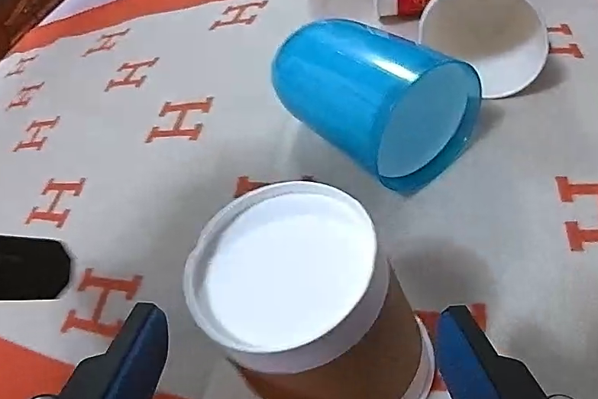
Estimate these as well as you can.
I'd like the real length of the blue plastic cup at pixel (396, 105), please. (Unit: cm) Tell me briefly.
About 11.8 centimetres, I think.
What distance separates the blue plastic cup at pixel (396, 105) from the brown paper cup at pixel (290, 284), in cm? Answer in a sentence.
They're about 10.6 centimetres apart.
